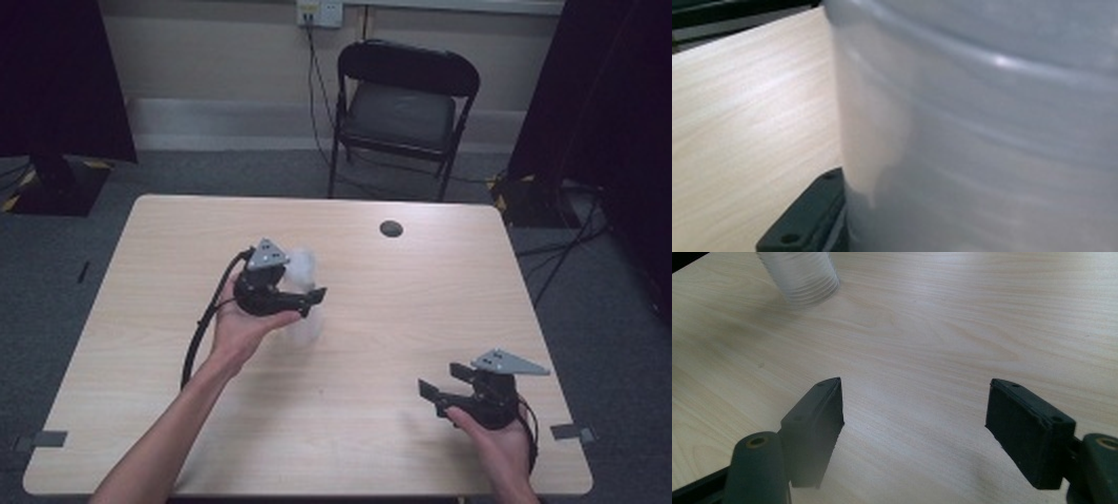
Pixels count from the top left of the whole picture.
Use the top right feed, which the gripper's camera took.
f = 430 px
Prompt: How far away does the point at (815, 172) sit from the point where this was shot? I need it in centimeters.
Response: Looks like 26.6 cm.

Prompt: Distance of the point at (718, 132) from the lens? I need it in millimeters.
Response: The camera is 297 mm from the point at (718, 132).

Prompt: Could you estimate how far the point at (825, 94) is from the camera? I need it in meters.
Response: It's about 0.323 m away.

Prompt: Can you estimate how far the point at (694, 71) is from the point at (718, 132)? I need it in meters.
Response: About 0.076 m apart.

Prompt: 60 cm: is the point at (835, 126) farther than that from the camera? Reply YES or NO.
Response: NO

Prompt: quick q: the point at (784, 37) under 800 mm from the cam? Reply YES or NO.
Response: YES

